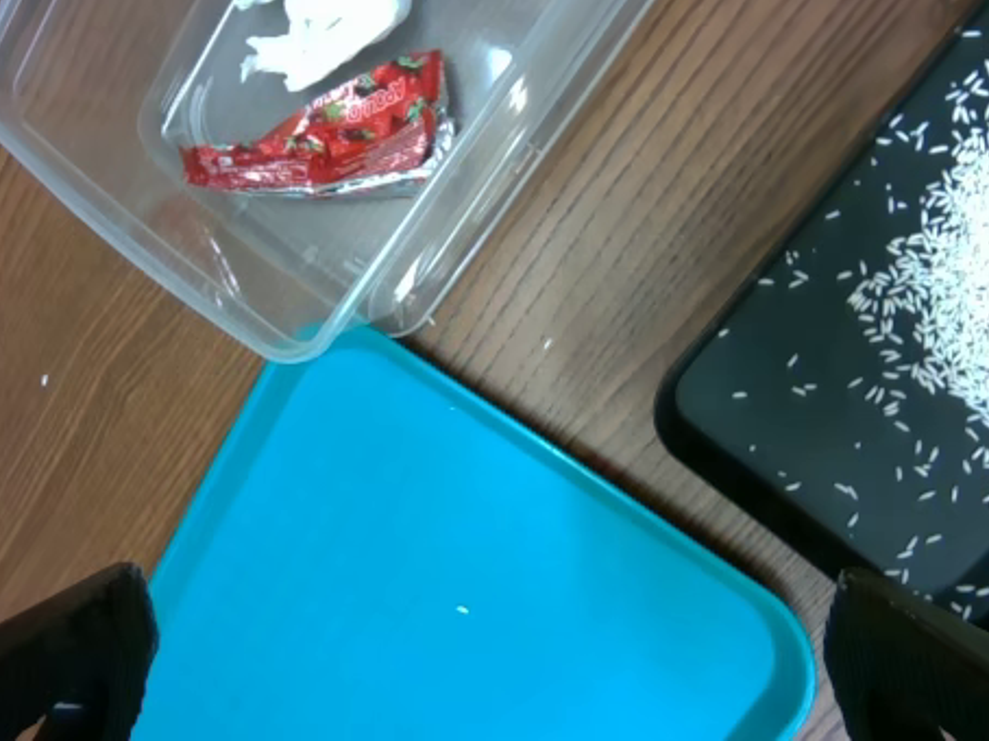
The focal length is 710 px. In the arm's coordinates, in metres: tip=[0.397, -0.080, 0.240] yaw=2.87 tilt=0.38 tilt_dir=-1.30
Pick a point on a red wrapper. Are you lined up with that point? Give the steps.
Red wrapper: pixel (364, 144)
Where the gripper would land: (595, 365)
Gap right in the picture ≈ -0.106 m
Gap up in the picture ≈ 0.102 m
Picture right, in the arm's axes = (cos(yaw), sin(yaw)) = (cos(2.87), sin(2.87)) = (-0.963, 0.268)
Picture up, in the arm's axes = (-sin(yaw), cos(yaw)) = (-0.268, -0.963)
Move = gap right × picture right + gap up × picture up = -0.106 × (-0.963, 0.268) + 0.102 × (-0.268, -0.963) = (0.075, -0.127) m
Target = tip + move = (0.397, -0.080) + (0.075, -0.127) = (0.472, -0.207) m
Length of the move = √(0.075² + (-0.127)²) = 0.147 m
Lined up (within 0.02 m)? 0.147 ≥ 0.02, so no
